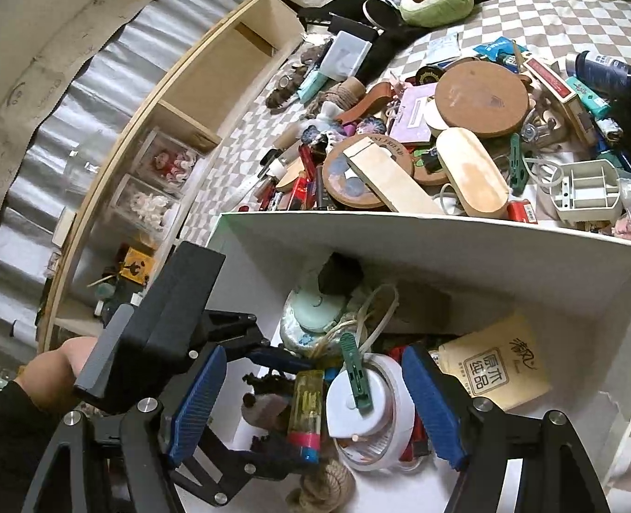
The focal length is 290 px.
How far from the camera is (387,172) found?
0.836 feet

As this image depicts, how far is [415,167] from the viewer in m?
0.28

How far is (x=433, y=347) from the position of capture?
177 mm

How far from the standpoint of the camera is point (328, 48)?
50.8 centimetres

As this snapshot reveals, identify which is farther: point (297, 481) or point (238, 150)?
point (238, 150)

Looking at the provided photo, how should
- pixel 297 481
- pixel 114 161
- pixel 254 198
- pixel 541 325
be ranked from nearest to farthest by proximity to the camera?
pixel 541 325 < pixel 297 481 < pixel 254 198 < pixel 114 161

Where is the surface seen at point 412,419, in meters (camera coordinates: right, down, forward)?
(0.058, 0.096, 0.143)

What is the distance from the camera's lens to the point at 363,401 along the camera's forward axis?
17.0cm

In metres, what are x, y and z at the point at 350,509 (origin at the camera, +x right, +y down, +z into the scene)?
(0.028, 0.204, 0.164)

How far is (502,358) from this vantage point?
12.6 cm

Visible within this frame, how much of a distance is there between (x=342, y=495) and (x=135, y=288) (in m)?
0.79

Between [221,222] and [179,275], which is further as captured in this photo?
[221,222]

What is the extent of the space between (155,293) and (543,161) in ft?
0.99

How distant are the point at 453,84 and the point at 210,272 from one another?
274mm

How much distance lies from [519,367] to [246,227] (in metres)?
0.25

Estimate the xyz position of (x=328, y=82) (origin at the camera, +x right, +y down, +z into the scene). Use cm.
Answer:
(3.0, -40.9, 58.3)

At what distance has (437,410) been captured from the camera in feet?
0.25

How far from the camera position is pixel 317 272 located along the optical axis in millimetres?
260

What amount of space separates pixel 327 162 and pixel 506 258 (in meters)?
0.23

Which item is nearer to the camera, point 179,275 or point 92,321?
point 179,275

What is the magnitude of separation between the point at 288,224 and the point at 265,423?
0.15 metres

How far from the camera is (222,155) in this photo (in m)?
0.77

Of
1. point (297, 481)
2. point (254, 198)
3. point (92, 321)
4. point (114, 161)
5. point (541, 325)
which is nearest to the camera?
point (541, 325)
